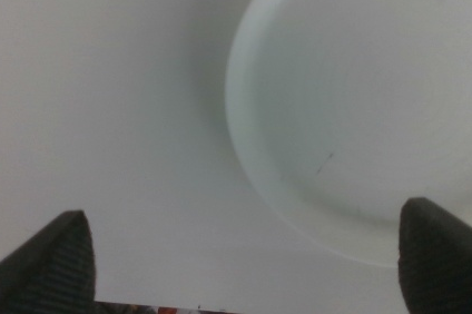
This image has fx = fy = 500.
Prompt: Estimate the camera's range to the white bowl @ (x=395, y=96). (Unit: cm)
Response: 27.0 cm

Prompt: Quick one: lateral offset from the jaws to the white bowl @ (x=395, y=96)? (Unit: cm)
Response: 8.3 cm right

